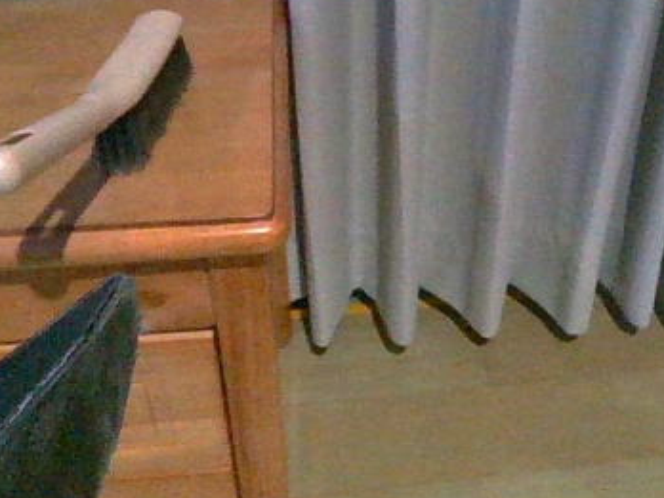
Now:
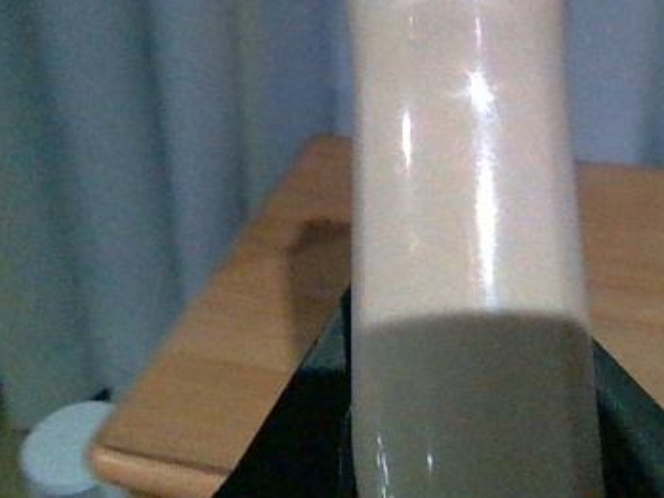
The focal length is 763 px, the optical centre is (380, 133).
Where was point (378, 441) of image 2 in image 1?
moved
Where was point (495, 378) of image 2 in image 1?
moved
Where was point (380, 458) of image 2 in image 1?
moved
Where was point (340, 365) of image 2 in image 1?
on the gripper
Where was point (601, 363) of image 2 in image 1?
on the gripper
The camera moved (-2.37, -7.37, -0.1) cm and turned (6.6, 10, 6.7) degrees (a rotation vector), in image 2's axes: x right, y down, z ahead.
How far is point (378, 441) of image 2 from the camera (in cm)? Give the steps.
Match in image 1: it moved, so can't triangulate
Depth by eye: about 7.0 cm
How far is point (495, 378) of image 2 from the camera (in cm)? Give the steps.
Match in image 1: it moved, so can't triangulate
Depth by eye: about 6.8 cm
